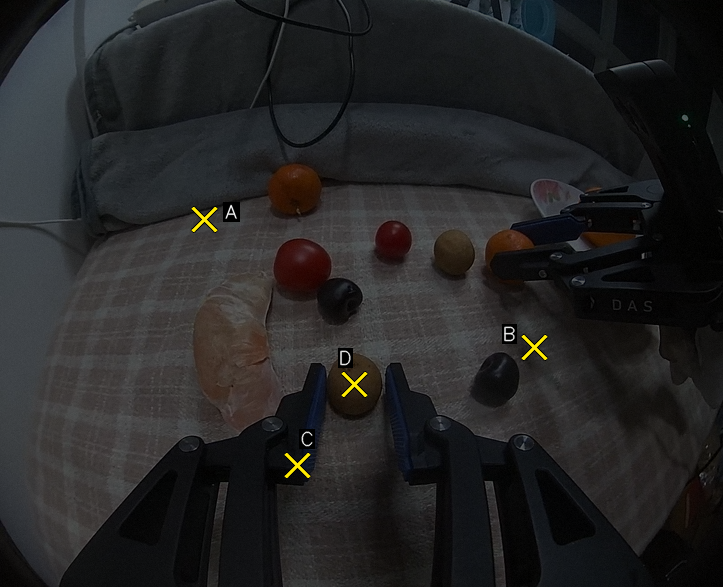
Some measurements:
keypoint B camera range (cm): 14.6
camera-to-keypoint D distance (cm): 11.2
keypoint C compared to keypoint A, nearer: keypoint C
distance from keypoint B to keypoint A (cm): 26.6
